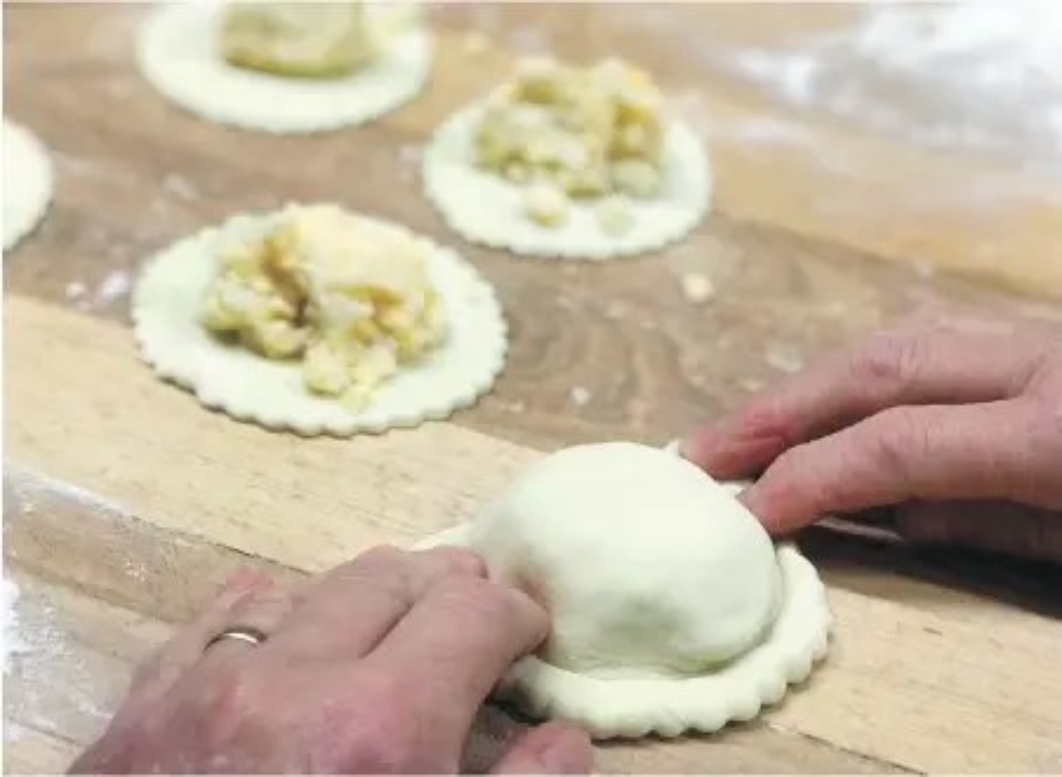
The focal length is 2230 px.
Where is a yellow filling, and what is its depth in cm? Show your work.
Position in the image: (328, 300)
Opposite edges: (217, 276), (443, 326)
Size in pixels = √((443 - 217)² + (326 - 276)²) = 231 px
Actual size ≈ 6.1 cm
Depth = focal length · actual size / size in pixels = 2230 · 6.1 / 231 = 58.9 cm
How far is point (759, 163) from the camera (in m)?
0.714
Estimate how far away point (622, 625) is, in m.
0.493
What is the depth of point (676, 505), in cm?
50.6
